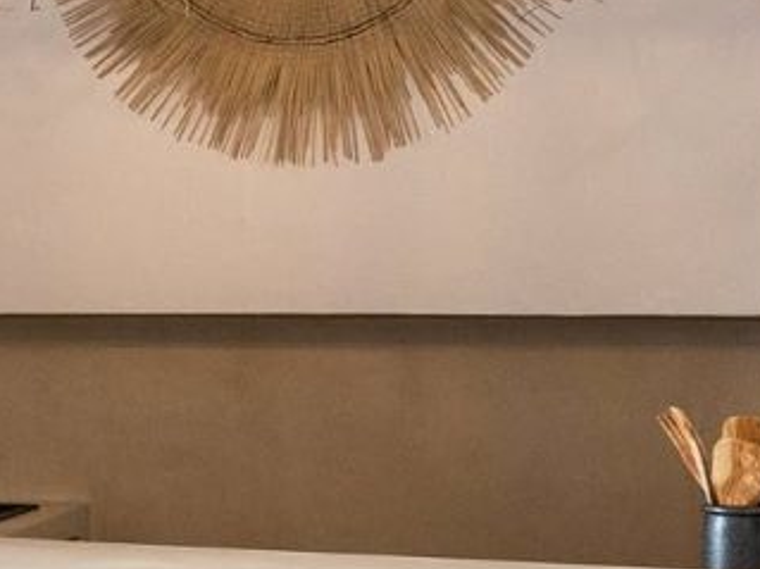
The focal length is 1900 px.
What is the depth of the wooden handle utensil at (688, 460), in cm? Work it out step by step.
Endpoints: (668, 407), (713, 502)
Physical size ~ 12.9 cm
Size in pixels = sqrt((713 - 668)**2 + (502 - 407)**2) = 105 px
Depth = focal length * physical size / size in pixels = 1900 * 12.9 / 105 = 233.4 cm
